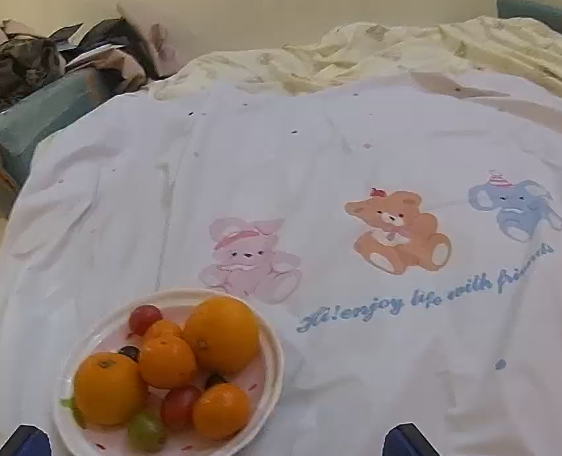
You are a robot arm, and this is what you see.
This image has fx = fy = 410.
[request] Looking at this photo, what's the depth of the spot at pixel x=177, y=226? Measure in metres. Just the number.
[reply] 0.493
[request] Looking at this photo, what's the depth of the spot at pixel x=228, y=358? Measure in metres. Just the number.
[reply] 0.303
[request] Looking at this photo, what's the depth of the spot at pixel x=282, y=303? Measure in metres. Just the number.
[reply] 0.375
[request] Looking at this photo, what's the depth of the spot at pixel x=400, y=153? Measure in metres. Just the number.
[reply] 0.565
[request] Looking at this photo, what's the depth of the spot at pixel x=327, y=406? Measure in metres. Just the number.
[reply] 0.274
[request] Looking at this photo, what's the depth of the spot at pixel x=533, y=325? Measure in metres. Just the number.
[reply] 0.288
